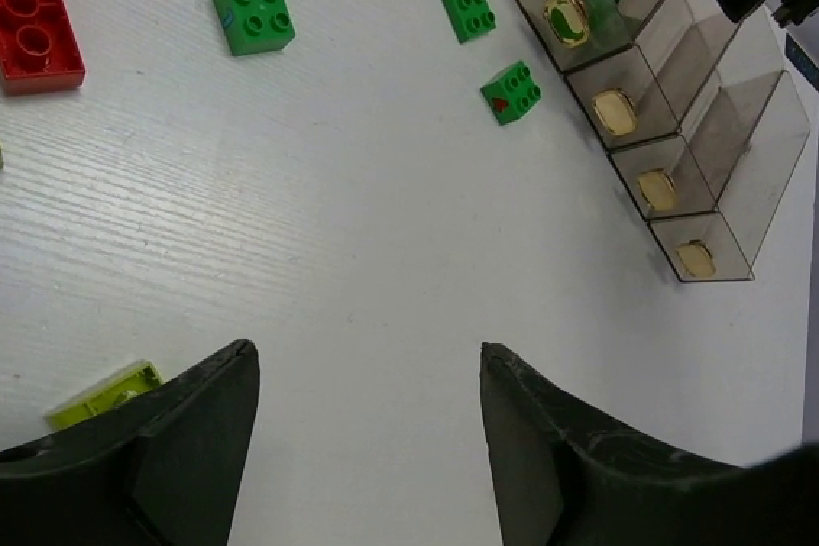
Question: Scanning the image from left to right, is the green lego @ (252,10) passed before the small green brick @ (510,93)?
Answer: yes

Question: Would the centre of the photo get closer to the green lego @ (252,10) if the green lego @ (252,10) were nudged slightly leftward?
Answer: no

